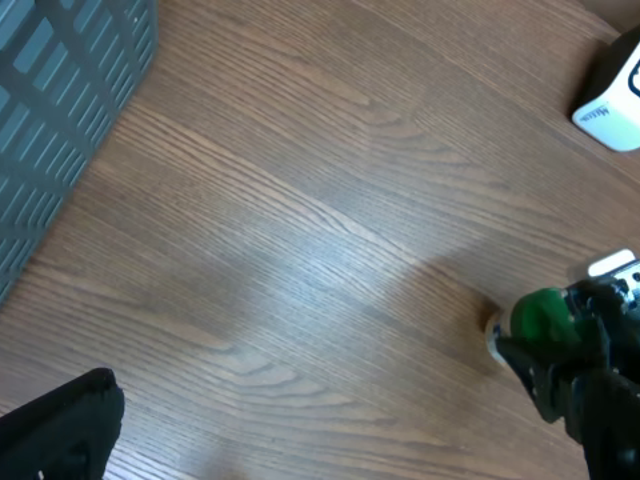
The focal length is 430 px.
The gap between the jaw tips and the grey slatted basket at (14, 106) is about 20 cm.
